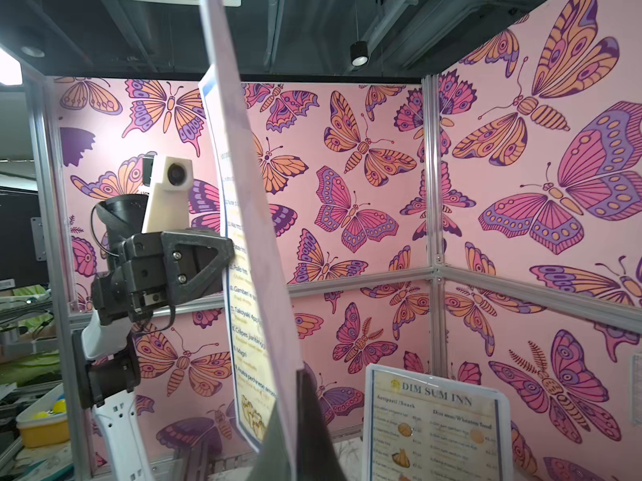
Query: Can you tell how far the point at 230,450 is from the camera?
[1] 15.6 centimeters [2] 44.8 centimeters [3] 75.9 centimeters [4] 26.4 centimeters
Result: [3] 75.9 centimeters
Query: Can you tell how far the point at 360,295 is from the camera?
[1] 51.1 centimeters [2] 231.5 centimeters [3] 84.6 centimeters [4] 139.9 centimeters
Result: [3] 84.6 centimeters
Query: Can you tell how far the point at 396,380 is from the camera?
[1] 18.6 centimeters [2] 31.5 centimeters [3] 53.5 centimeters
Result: [3] 53.5 centimeters
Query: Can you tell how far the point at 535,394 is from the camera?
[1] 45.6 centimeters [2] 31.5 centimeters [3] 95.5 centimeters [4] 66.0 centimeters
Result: [4] 66.0 centimeters
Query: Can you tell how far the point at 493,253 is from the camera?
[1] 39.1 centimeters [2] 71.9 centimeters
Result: [2] 71.9 centimeters
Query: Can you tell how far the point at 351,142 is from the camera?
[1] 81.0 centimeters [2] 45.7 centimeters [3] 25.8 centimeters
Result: [1] 81.0 centimeters
